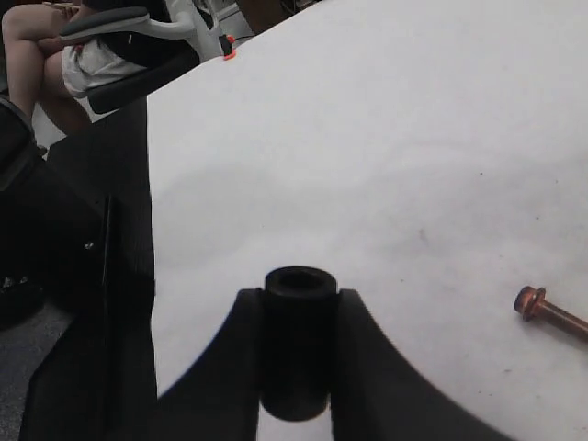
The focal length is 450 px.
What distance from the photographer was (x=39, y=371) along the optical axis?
36.0cm

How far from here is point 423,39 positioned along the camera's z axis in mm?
454

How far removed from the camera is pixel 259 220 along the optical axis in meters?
0.38

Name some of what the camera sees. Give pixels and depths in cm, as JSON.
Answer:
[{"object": "black sleeve", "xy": [297, 341], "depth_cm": 10.7}]

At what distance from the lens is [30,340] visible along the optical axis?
38.8 centimetres

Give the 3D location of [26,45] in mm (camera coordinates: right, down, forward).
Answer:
(-1013, -573, 1684)

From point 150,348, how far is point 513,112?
322 mm

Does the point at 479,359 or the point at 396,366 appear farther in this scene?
the point at 479,359

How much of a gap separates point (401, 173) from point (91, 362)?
10.91 inches

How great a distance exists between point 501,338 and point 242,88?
15.83 inches

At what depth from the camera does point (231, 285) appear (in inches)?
13.44

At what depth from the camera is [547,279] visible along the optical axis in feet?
0.83

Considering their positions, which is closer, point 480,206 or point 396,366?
point 396,366

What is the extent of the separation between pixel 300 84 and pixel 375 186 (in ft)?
0.63

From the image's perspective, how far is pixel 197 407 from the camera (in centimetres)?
7.1

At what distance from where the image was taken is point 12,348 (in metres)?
0.39

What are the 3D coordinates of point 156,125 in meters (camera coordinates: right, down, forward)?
(-0.178, -0.093, 0.564)

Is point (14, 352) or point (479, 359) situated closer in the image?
point (479, 359)
